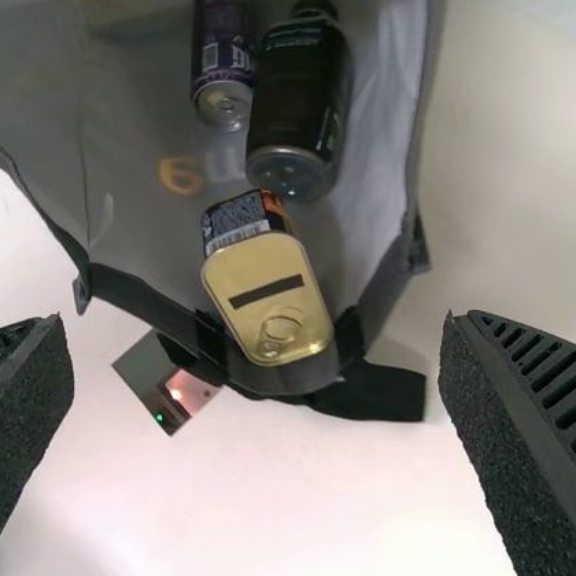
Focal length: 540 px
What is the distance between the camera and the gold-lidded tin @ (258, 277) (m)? 0.291 m
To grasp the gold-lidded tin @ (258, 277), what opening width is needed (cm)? 5.5 cm
